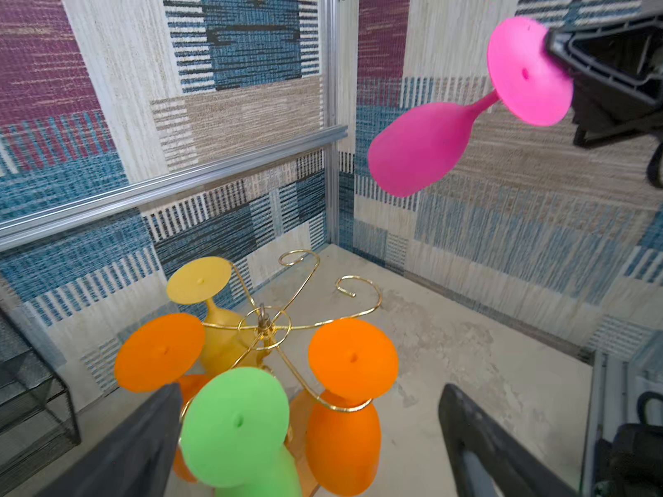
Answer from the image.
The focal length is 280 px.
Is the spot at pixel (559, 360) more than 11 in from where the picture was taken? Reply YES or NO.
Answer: YES
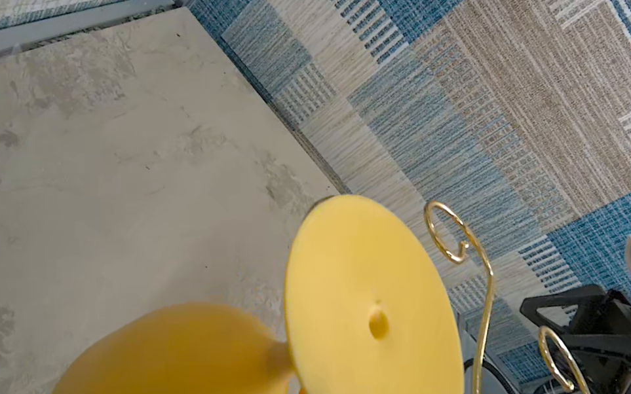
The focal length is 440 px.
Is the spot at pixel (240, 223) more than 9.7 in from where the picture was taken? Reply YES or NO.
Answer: YES
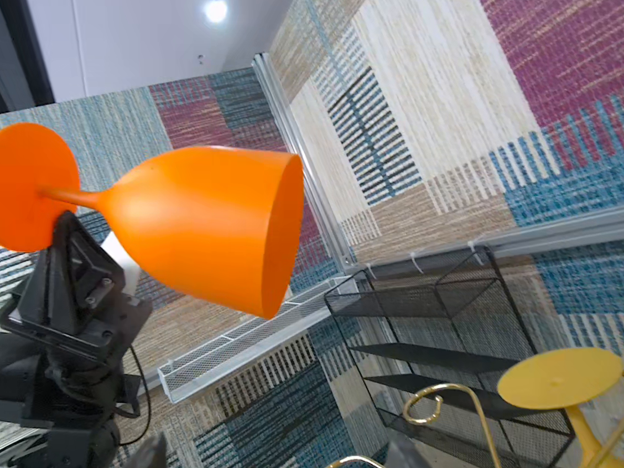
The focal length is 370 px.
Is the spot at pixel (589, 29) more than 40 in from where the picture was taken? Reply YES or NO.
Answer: NO
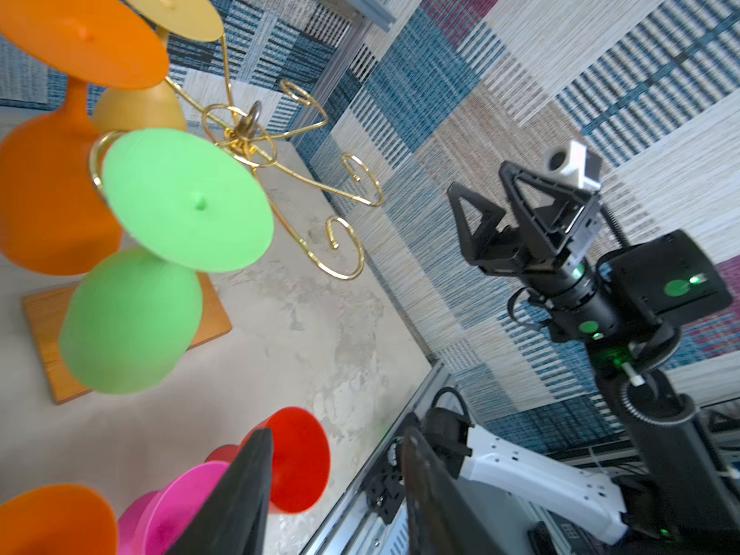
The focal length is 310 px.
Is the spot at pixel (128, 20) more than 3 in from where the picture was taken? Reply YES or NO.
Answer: YES
